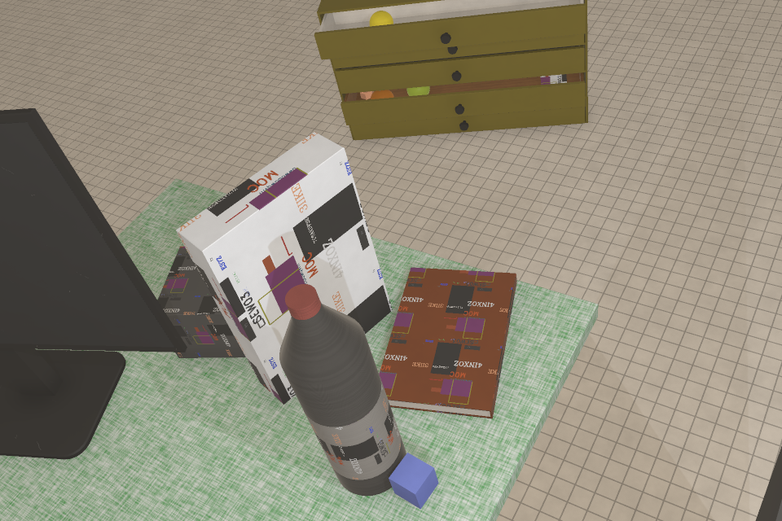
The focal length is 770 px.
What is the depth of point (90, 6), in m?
3.494
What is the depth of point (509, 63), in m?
2.145
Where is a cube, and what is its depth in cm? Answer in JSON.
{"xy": [414, 480], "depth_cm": 85.7}
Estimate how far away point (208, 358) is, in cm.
108.5
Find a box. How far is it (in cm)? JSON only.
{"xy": [286, 250], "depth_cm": 87.9}
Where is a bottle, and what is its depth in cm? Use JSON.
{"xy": [340, 392], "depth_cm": 74.5}
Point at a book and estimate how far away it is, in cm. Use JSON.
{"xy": [449, 341], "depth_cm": 100.3}
